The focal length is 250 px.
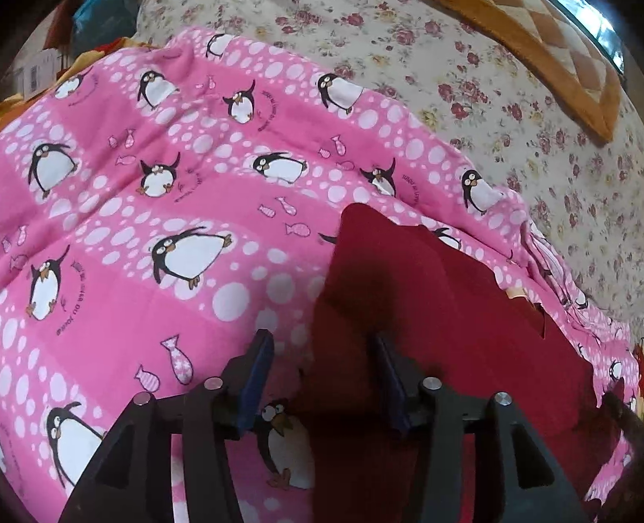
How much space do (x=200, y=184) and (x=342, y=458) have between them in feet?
0.721

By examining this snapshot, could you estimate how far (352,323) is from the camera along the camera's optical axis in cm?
12.5

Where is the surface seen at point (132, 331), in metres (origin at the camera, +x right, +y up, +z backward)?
(-0.096, -0.034, -0.097)

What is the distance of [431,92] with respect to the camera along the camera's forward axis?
0.774ft

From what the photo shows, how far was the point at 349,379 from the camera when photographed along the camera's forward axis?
0.339 feet

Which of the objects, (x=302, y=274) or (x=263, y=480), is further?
(x=302, y=274)

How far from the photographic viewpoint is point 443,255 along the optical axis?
0.206 metres

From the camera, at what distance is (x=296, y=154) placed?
9.90 inches

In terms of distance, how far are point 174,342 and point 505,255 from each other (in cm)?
33.9

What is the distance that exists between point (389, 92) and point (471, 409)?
1.019ft

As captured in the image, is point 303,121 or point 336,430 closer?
point 336,430

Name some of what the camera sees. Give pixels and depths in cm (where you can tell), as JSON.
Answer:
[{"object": "pink penguin-print sheet", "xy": [168, 226], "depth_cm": 15.3}, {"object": "cream floral bedspread", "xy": [527, 99]}, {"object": "dark red garment", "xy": [437, 307]}, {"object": "orange quilted cushion", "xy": [539, 54]}]

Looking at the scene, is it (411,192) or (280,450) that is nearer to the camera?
(280,450)

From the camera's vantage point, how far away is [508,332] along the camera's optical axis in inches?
6.13

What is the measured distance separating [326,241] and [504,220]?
218mm

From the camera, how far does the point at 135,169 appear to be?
17.1 cm

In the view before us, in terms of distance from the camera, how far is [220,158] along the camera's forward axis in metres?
0.222

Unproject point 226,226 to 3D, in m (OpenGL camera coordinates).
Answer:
(-0.063, 0.024, -0.159)
